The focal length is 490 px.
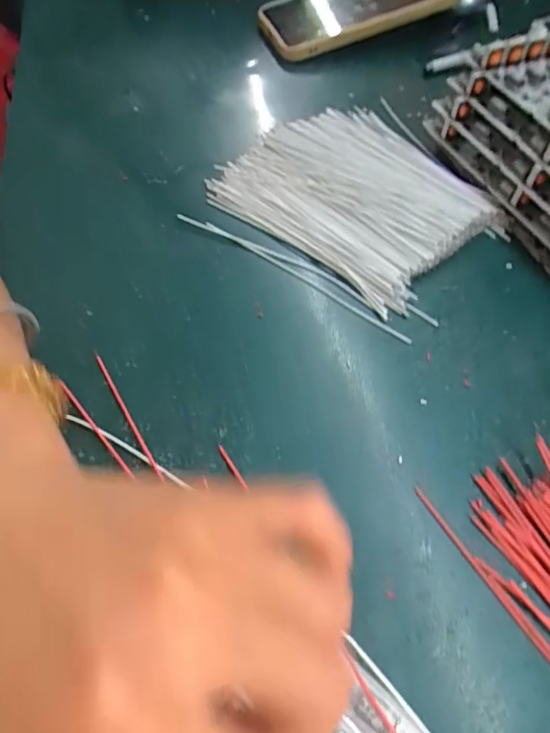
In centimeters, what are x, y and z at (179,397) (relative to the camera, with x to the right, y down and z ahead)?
(-4.6, 1.5, 23.5)

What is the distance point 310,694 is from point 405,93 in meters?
0.38

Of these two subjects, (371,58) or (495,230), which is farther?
(371,58)

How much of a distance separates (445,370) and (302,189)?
0.464 ft

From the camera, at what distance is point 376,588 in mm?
187

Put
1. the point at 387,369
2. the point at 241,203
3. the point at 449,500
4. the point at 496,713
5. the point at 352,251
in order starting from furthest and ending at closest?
the point at 241,203
the point at 352,251
the point at 387,369
the point at 449,500
the point at 496,713

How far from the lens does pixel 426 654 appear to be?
6.92 inches

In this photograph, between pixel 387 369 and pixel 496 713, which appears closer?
pixel 496 713

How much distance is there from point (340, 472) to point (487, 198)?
0.20 m

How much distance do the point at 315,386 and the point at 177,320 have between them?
0.271ft

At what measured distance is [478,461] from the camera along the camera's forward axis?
8.61 inches

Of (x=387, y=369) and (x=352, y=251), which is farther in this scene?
(x=352, y=251)

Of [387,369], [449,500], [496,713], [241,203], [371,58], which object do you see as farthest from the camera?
[371,58]

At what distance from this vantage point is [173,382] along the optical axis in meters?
0.24

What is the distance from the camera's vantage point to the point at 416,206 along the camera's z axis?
0.937 feet

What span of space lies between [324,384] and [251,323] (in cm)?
5.2

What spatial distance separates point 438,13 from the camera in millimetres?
374

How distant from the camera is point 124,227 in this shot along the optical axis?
11.93 inches

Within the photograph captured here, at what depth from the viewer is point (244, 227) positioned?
0.30 m

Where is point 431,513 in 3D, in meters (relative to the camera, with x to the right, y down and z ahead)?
(0.066, 0.062, 0.204)

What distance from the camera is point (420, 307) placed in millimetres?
261

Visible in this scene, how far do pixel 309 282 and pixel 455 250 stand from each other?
0.09m

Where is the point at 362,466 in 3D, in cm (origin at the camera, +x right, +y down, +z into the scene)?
(3.8, 4.4, 21.5)
